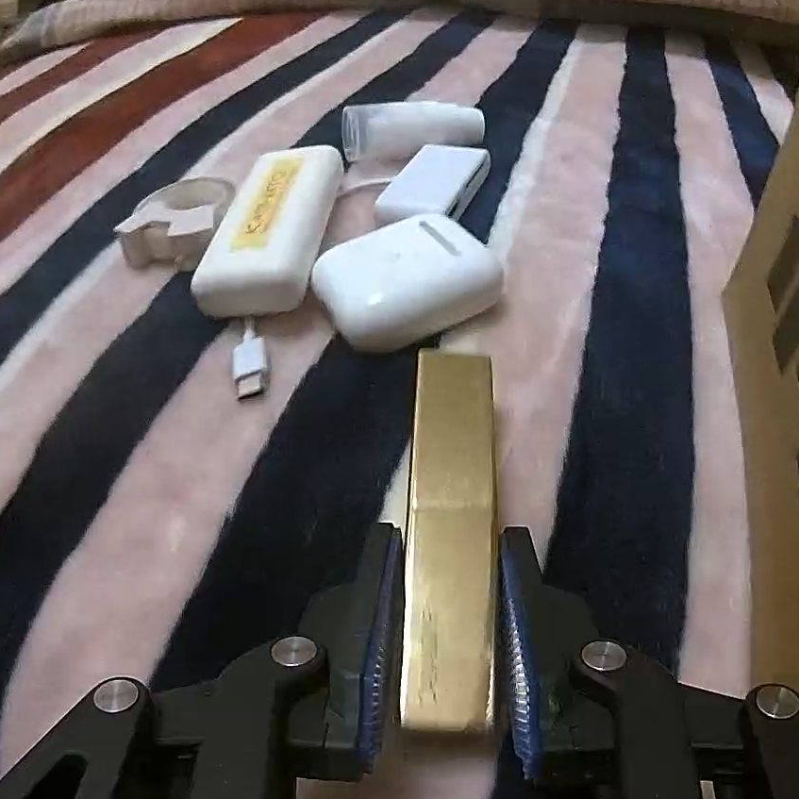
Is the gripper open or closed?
The gripper is partly open, with its jaws on either side of a gold object.
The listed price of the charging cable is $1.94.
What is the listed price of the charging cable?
$1.94
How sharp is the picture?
The picture is a bit soft and grainy, but the main objects are still clear.
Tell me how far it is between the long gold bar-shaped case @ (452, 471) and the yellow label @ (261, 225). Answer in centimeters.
Somewhere around 10.2 cm.
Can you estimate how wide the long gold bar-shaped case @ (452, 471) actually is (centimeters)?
Around 1.9 cm across.
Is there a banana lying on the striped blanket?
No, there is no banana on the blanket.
